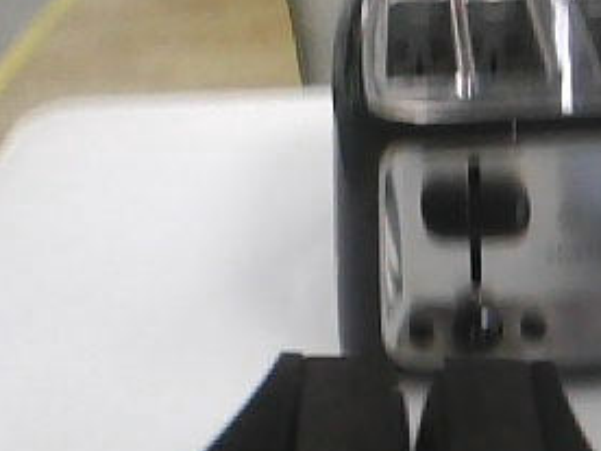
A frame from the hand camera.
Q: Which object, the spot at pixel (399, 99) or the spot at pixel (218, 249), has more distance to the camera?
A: spot at pixel (218, 249)
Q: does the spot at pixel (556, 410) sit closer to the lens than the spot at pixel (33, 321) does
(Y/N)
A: Y
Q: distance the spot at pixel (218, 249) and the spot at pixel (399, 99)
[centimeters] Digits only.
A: 25.9
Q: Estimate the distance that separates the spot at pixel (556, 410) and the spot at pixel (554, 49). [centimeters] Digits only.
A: 50.0
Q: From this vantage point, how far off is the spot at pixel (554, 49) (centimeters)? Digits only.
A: 57.6
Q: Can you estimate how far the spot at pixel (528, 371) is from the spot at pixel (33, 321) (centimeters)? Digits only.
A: 62.7
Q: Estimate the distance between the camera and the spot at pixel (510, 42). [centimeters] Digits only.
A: 60.4
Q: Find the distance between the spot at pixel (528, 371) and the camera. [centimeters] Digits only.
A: 11.2
